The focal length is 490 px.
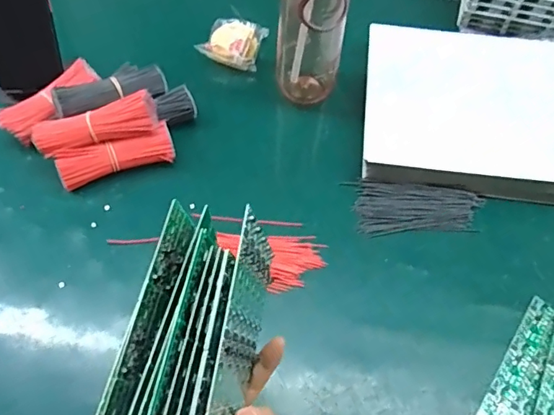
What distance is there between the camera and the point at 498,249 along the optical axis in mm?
498

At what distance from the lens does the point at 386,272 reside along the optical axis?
480 millimetres

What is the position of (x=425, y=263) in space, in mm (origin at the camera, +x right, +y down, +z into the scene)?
(147, 55, 484)

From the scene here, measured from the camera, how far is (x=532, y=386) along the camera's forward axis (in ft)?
1.37

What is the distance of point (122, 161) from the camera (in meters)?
0.52

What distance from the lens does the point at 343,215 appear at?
0.52 meters

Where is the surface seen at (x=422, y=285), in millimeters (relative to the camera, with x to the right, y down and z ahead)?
(141, 75, 473)

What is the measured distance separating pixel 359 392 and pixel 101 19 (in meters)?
0.82

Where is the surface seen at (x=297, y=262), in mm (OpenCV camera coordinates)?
(20, 54, 478)

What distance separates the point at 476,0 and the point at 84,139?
52.6 cm

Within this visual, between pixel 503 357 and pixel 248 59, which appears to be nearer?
pixel 503 357

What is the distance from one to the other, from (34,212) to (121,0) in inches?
21.92

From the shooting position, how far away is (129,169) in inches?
21.02

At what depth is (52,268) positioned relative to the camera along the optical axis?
47.3cm

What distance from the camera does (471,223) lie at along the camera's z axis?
510 millimetres

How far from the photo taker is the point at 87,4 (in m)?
0.91

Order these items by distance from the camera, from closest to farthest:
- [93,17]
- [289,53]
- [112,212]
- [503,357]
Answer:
[503,357], [112,212], [289,53], [93,17]

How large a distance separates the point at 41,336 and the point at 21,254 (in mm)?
88

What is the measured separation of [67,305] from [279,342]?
249mm

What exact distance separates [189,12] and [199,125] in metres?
0.44

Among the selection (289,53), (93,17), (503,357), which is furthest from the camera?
(93,17)

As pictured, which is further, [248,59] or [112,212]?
[248,59]

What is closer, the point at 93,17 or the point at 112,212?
the point at 112,212
